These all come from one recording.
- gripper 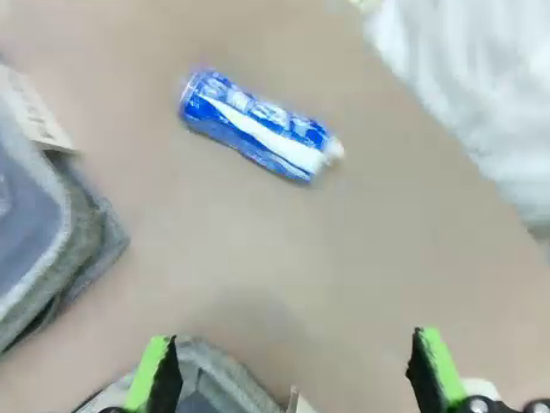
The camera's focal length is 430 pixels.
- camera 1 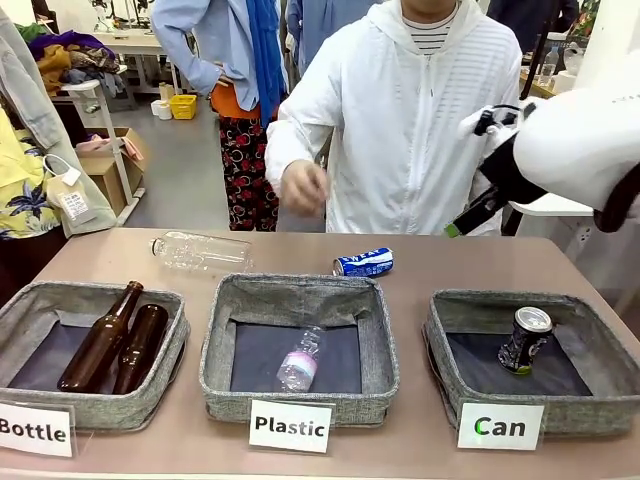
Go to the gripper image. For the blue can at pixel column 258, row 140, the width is 5.4 cm.
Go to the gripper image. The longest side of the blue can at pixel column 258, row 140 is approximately 13.6 cm.
